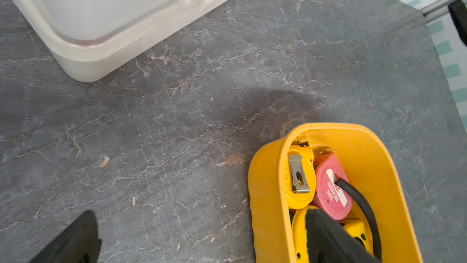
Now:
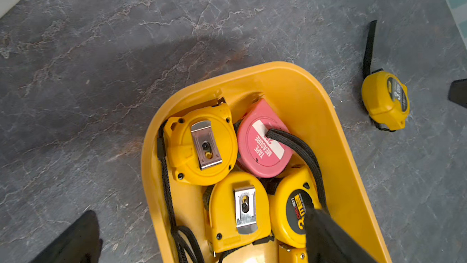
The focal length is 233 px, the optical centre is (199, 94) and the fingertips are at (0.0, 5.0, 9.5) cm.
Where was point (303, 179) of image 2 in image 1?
[360, 230]
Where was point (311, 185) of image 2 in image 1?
[366, 237]
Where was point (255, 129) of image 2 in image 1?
[328, 175]
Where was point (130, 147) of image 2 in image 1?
[233, 159]
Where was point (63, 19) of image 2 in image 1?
[203, 49]
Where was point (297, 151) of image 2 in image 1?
[359, 204]
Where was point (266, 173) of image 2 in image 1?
[334, 215]
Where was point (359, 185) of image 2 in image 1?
[414, 244]
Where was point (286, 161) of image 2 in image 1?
[348, 211]
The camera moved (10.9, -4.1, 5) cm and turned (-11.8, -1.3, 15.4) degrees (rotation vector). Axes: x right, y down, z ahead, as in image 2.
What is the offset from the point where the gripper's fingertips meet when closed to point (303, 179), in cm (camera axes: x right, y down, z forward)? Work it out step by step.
Same point in image 1: (360, 230)
Lens distortion: small
With the camera's turn undone = (360, 230) rotated by (11.8, 1.3, -15.4) degrees = (378, 130)
Shift in x = 378 − 303 = 75 px
Pixels from centre = 378 − 199 = 179 px
Depth = (focal length × move right − pixels from centre × move ahead) ÷ shift = (233 × 10.9 − 179 × 5) ÷ 75 = (2539.7 − 895) ÷ 75 = 1644.7 ÷ 75 = 21.9 cm
Right of the camera ≈ 9.8 cm
Down from the camera ≈ 7.5 cm
Offset = (right, down, depth) − fingertips = (9.8, 7.5, 21.9) − (0.0, 5.0, 9.5) = (9.8, 2.5, 12.4) cm
Would closing now pinch that exact spot? no
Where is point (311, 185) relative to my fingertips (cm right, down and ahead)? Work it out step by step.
Same point in image 1: (366, 237)
Lens distortion: small
With the camera's turn undone = (366, 237) rotated by (11.8, 1.3, -15.4) degrees = (385, 135)
Shift in x = 385 − 311 = 74 px
Pixels from centre = 385 − 199 = 186 px
Depth = (focal length × move right − pixels from centre × move ahead) ÷ shift = (233 × 10.9 − 186 × 5) ÷ 74 = (2539.7 − 930) ÷ 74 = 1609.7 ÷ 74 = 21.8 cm
Right of the camera ≈ 10.5 cm
Down from the camera ≈ 8.0 cm
Offset = (right, down, depth) − fingertips = (10.5, 8.0, 21.8) − (0.0, 5.0, 9.5) = (10.5, 3.0, 12.3) cm
Would closing now pinch that exact spot? no
